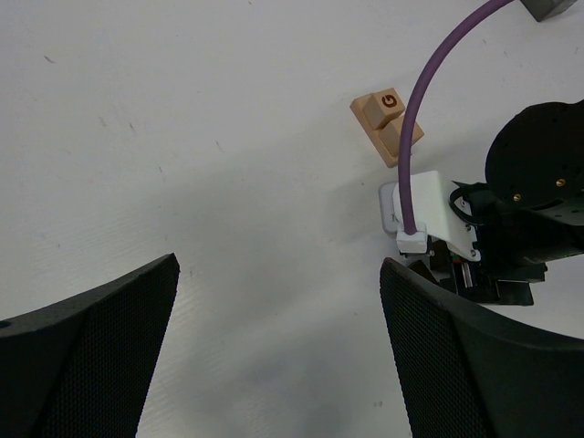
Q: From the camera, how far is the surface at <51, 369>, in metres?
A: Its depth is about 0.073 m.
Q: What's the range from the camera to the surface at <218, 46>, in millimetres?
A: Estimated at 409 mm.
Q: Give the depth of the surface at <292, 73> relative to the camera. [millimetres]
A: Depth: 422 mm.
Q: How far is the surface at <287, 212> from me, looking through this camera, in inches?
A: The surface at <287, 212> sits about 14.5 in away.
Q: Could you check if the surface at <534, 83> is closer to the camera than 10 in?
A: no
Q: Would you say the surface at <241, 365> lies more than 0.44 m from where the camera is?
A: no
